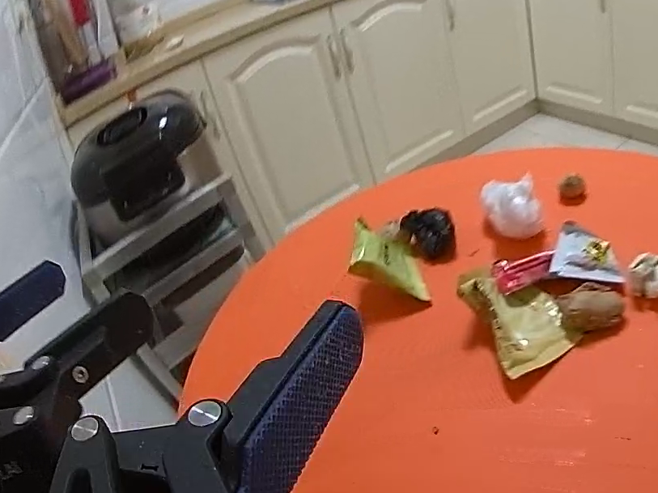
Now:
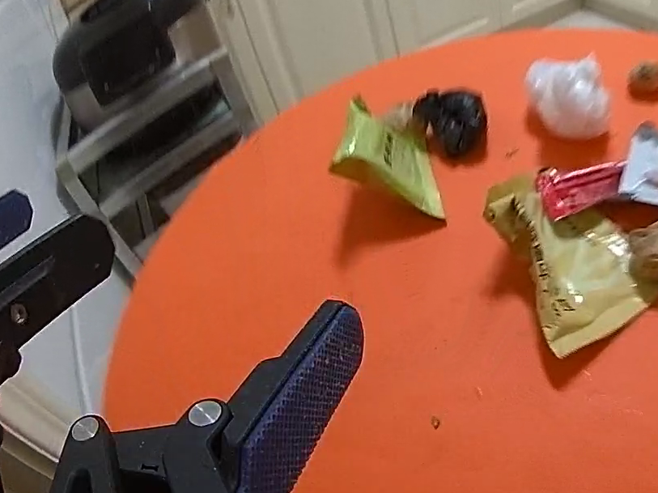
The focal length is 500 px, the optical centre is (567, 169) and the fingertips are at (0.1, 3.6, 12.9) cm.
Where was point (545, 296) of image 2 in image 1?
[500, 342]
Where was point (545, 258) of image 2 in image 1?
[500, 318]
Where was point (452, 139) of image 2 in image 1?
[430, 245]
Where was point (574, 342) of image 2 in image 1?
[523, 369]
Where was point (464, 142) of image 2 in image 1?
[440, 246]
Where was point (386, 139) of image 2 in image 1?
[384, 248]
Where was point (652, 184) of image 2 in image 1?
[573, 264]
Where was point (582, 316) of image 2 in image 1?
[528, 354]
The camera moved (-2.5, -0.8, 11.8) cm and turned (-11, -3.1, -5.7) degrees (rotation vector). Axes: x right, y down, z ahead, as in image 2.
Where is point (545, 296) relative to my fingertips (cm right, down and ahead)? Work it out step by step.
Same point in image 1: (500, 342)
Lens distortion: too large to triangulate
Depth by eye ~ 22.3 cm
Right of the camera = (x - centre x) * depth / focal length = (545 - 567) * 22.3 / 500 = -1.0 cm
Down from the camera = (y - centre y) * depth / focal length = (296 - 169) * 22.3 / 500 = 5.7 cm
From the fingertips = (right, down, depth) - fingertips = (-1.0, 5.7, 22.3) - (0.1, 3.6, 12.9) = (-1.1, 2.1, 9.4) cm
If I closed now, would that point be between the fingertips? no
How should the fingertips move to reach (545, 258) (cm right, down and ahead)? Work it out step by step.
Same point in image 1: (500, 318)
Lens distortion: too large to triangulate
Depth by eye ~ 23.5 cm
Right of the camera = (x - centre x) * depth / focal length = (545 - 567) * 23.5 / 500 = -1.0 cm
Down from the camera = (y - centre y) * depth / focal length = (258 - 169) * 23.5 / 500 = 4.2 cm
From the fingertips = (right, down, depth) - fingertips = (-1.0, 4.2, 23.5) - (0.1, 3.6, 12.9) = (-1.1, 0.6, 10.6) cm
If I closed now, would that point be between the fingertips? no
